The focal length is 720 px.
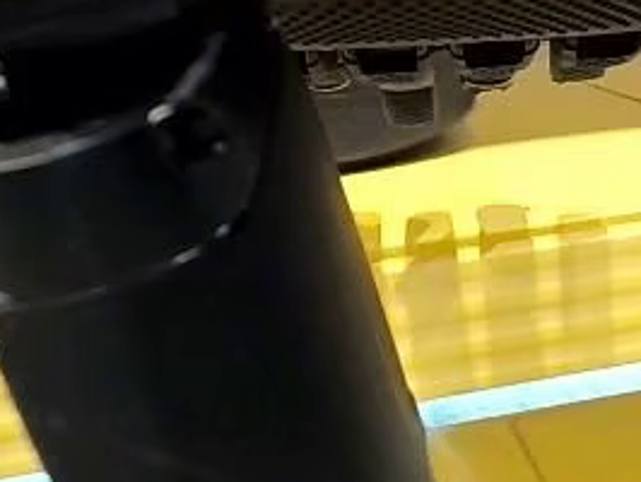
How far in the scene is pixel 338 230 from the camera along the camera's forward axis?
0.07 metres

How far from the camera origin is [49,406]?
6.9cm

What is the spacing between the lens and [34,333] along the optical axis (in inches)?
2.60

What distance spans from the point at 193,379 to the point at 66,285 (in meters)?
0.01

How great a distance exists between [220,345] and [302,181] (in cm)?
1.7

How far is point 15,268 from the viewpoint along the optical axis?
0.06 m

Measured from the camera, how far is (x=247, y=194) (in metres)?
0.07

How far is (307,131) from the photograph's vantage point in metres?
0.07

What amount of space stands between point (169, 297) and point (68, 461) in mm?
20

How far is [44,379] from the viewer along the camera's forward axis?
0.07m

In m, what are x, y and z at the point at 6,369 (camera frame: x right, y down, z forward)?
(-0.028, 0.012, 0.071)

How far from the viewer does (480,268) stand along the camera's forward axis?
0.590ft

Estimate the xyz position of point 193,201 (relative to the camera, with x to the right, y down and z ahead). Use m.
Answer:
(-0.011, -0.004, 0.065)

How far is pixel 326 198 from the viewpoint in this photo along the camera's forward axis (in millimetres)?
73

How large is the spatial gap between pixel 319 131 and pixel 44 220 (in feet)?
0.09

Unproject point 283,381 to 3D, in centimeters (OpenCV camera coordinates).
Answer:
(-0.3, 1.3, 7.0)
